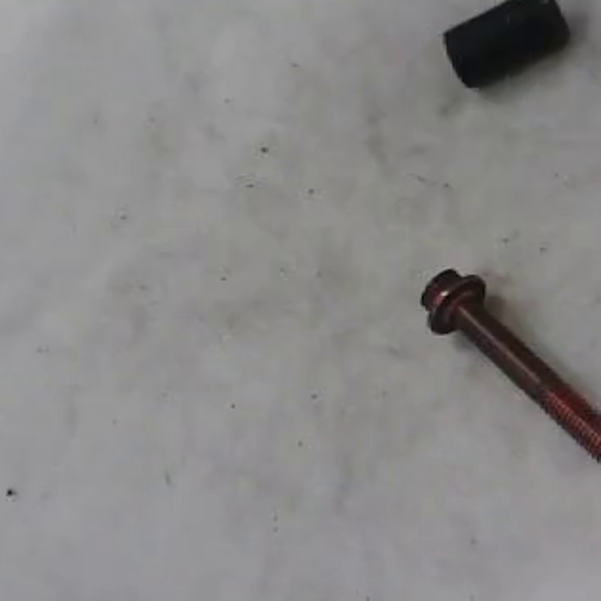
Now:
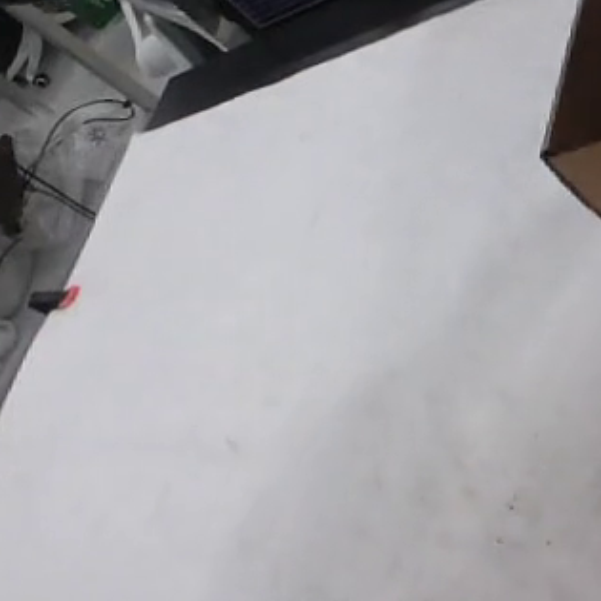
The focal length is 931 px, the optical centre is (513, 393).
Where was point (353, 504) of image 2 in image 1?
[75, 133]
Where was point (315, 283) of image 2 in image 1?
out of view
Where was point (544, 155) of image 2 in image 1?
out of view
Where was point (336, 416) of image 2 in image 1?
[47, 25]
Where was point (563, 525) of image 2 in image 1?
[343, 162]
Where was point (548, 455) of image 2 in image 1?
[325, 82]
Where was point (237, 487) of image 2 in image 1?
out of view
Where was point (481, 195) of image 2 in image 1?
out of view
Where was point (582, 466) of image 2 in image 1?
[367, 96]
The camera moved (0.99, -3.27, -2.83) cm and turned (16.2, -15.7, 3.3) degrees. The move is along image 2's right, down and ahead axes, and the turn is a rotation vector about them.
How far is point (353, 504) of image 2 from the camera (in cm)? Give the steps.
In image 1: (75, 133)
Lens distortion: small
Corrected for the turn = (75, 133) rotated by (-16.2, 15.7, -3.3) degrees = (362, 430)
Disparity in y = 430 - 504 = -74 px
Pixels from centre = 430 - 393 = 37 px
Depth = (focal length * move down - pixels from centre * move ahead) / disparity = (931 * (-3.27) - 37 * (-2.83)) / (-74) = (-3044.37 - (-104.71)) / (-74) = -2939.66 / (-74) = 39.7 cm
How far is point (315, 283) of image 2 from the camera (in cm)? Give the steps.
In image 1: out of view, so can't triangulate
Depth: about 51.5 cm
